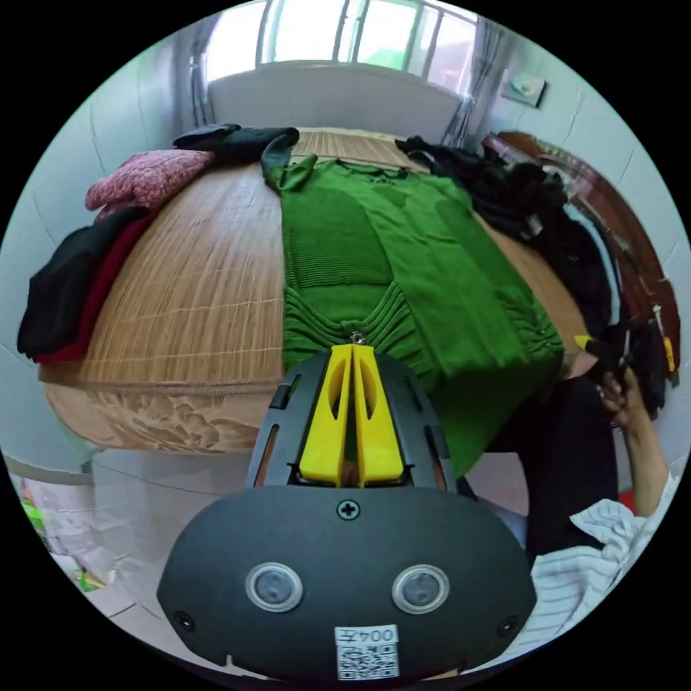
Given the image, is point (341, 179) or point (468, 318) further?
point (341, 179)

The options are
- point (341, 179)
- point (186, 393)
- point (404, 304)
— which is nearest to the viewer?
point (186, 393)

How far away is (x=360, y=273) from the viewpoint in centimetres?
30.5

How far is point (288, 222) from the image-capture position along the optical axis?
1.118ft

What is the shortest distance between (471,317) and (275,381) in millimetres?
324

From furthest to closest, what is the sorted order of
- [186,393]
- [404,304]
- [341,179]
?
[341,179], [404,304], [186,393]

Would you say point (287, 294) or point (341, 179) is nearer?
point (287, 294)

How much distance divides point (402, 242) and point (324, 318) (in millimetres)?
246

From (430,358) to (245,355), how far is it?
0.24m

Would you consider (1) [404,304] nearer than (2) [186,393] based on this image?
No

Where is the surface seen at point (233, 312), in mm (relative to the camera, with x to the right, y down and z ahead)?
(-168, -60, 262)

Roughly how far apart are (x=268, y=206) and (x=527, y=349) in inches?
25.22

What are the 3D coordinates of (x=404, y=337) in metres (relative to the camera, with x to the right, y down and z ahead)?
(0.074, -0.021, 0.267)

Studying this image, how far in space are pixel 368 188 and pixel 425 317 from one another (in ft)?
1.46

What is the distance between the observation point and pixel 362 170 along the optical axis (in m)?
0.51

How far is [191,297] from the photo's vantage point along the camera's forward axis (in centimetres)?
26.3

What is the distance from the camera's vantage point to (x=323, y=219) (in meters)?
0.36

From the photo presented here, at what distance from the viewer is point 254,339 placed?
0.25m

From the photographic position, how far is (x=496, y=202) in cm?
56.9

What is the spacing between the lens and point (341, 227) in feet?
1.16

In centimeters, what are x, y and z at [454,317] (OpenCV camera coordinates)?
(17.1, -5.8, 30.1)

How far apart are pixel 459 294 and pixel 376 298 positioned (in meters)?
0.17

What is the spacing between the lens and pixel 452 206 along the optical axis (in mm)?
489
